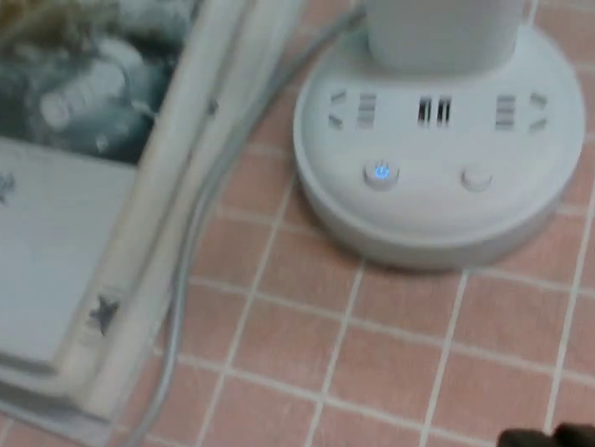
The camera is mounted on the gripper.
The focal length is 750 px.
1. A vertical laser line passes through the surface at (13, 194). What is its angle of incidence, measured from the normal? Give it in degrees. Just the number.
2
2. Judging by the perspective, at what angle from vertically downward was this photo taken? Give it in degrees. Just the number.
26
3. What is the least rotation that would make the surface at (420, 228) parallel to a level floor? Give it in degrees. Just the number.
17
